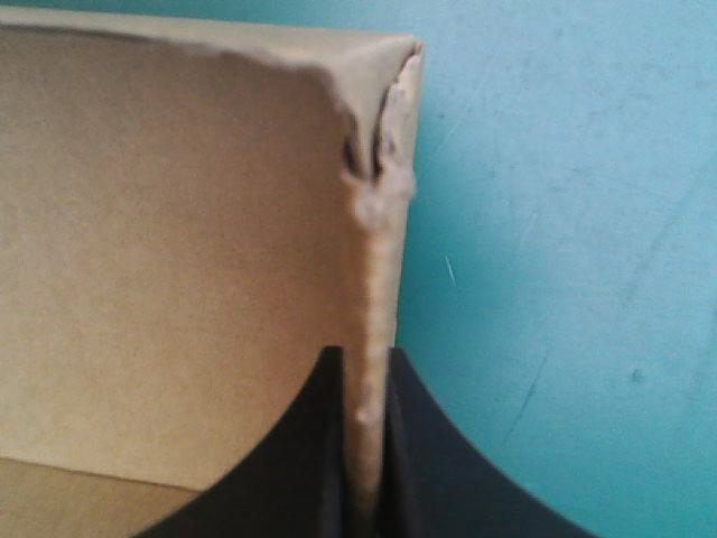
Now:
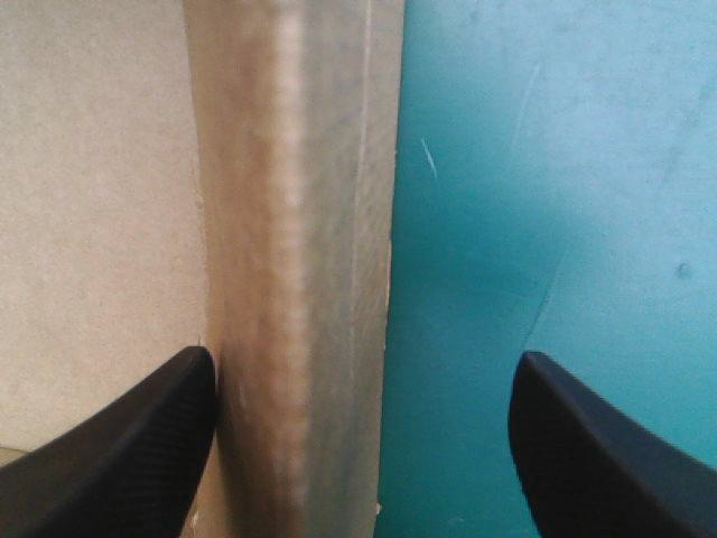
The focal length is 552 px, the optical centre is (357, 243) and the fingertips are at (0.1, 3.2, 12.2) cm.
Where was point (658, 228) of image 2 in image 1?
[618, 340]
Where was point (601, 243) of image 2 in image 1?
[576, 349]
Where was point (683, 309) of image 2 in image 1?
[636, 405]
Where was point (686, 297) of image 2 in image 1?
[638, 396]
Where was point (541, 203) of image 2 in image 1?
[533, 313]
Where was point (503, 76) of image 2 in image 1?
[509, 218]
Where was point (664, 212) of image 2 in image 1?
[623, 329]
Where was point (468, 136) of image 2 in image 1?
[480, 257]
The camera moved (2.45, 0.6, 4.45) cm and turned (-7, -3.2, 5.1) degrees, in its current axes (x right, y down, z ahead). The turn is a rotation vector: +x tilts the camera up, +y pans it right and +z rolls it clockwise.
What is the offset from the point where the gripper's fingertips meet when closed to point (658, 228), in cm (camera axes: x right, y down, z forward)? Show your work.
Match in image 1: (618, 340)
Lens distortion: small
Without the rotation = (618, 340) rotated by (7, 3.2, -5.1) degrees = (658, 248)
Parallax in y = 248 - 228 = 20 px
Pixels from centre = 248 - 243 = 5 px
Depth = (focal length * move down - pixels from centre * move ahead) / parallax = (552 * 0.6 - 5 * 4.45) / 20 = (331.2 - 22.25) / 20 = 308.95 / 20 = 15.4 cm
Right of the camera = (x - centre x) * depth / focal length = (658 - 357) * 15.4 / 552 = 8.4 cm
Down from the camera = (y - centre y) * depth / focal length = (228 - 243) * 15.4 / 552 = -0.4 cm
From the fingertips = (right, down, depth) - fingertips = (8.4, -0.4, 15.4) - (0.1, 3.2, 12.2) = (8.3, -3.6, 3.2) cm
Between the fingers? no
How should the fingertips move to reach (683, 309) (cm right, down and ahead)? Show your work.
Match in image 1: (636, 405)
Lens distortion: small
Without the rotation = (636, 405) rotated by (7, 3.2, -5.1) degrees = (679, 311)
Parallax in x = 679 - 683 = -4 px, too small to triangulate
Depth ~ 15.3 cm
Right of the camera = (x - centre x) * depth / focal length = (683 - 357) * 15.3 / 552 = 9.0 cm
Down from the camera = (y - centre y) * depth / focal length = (309 - 243) * 15.3 / 552 = 1.8 cm
From the fingertips = (right, down, depth) - fingertips = (9.0, 1.8, 15.3) - (0.1, 3.2, 12.2) = (8.9, -1.4, 3.1) cm
Between the fingers? no
